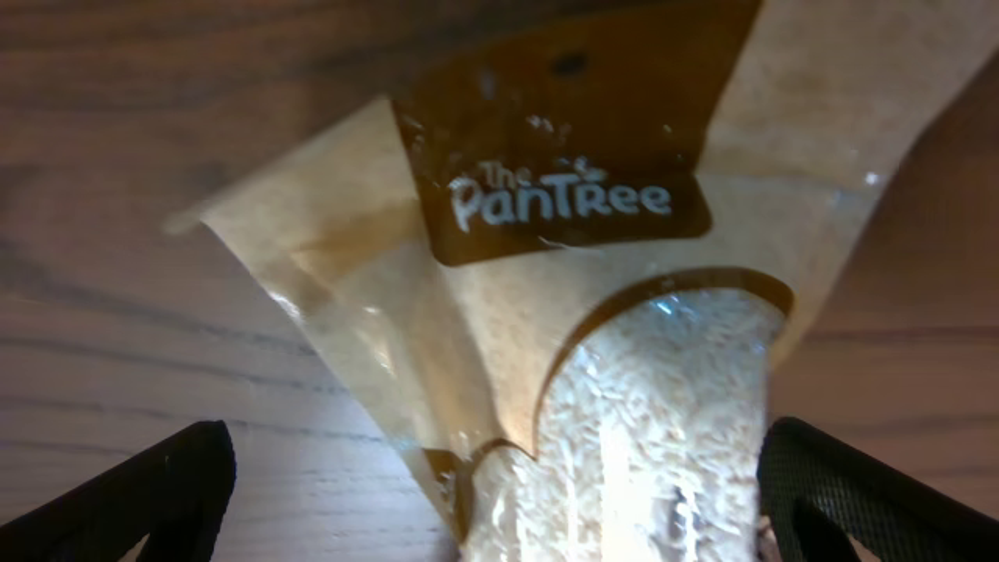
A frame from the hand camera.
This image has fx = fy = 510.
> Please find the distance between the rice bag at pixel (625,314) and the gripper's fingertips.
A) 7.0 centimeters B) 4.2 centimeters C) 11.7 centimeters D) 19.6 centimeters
B
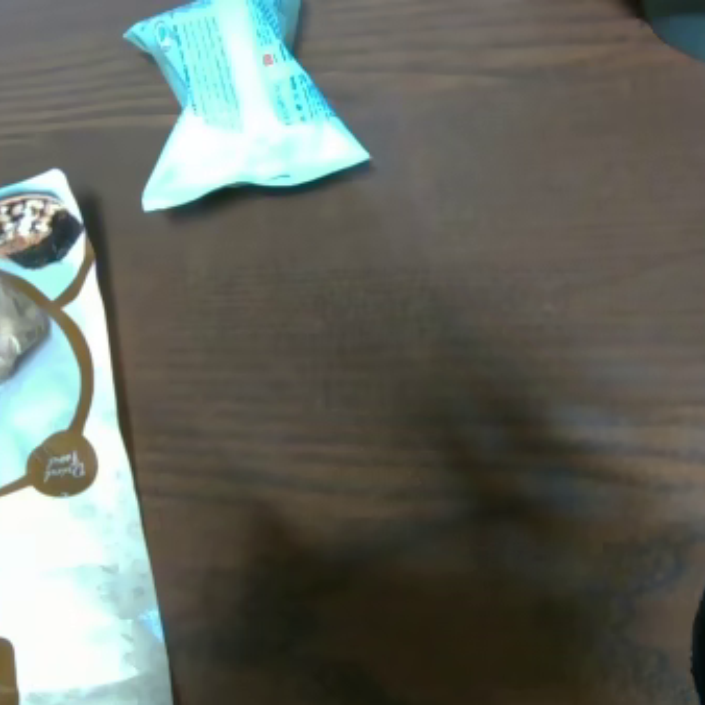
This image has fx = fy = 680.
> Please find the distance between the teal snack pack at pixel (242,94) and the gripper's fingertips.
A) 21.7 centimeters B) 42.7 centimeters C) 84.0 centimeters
A
